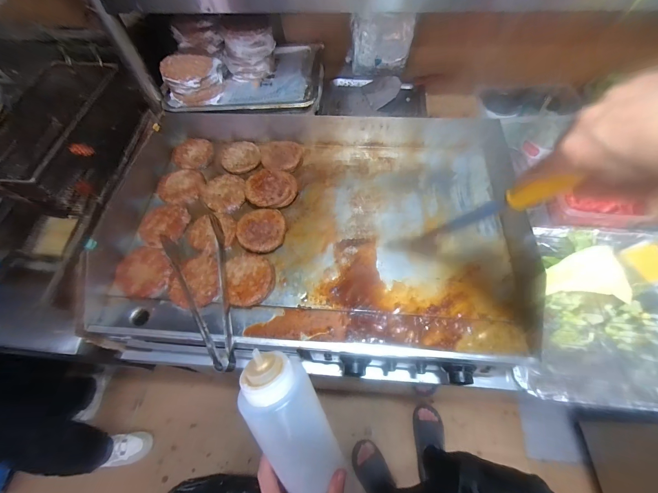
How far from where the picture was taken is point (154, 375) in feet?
4.012

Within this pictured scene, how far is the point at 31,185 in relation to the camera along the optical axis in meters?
0.516

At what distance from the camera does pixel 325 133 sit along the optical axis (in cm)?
69.2

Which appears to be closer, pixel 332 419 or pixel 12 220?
pixel 12 220

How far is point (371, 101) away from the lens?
0.746 m

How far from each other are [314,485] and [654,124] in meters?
0.435

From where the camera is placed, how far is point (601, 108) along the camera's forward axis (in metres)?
0.211

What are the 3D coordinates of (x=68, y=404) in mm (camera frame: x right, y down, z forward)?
(-954, 581, 1094)

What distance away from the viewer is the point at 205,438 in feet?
3.786

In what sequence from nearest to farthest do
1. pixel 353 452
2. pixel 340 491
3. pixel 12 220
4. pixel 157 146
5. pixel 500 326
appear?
pixel 340 491 < pixel 500 326 < pixel 157 146 < pixel 12 220 < pixel 353 452

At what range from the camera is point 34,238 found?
76.6 centimetres

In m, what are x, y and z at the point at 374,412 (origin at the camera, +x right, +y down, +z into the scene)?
(0.181, 0.662, 1.186)

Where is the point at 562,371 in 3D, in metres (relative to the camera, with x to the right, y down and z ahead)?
(0.457, 0.244, 0.583)

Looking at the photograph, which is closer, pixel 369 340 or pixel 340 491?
pixel 340 491

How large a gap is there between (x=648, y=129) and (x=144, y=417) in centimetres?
153.8

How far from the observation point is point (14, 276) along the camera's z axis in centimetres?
72.9

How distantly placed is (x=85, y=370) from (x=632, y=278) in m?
1.731

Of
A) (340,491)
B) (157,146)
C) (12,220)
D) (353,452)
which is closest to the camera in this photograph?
(340,491)

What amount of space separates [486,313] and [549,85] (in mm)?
679

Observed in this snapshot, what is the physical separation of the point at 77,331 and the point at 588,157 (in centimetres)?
72.2

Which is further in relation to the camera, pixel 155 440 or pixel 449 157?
pixel 155 440

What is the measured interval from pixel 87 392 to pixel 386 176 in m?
1.359

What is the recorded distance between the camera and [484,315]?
0.503m
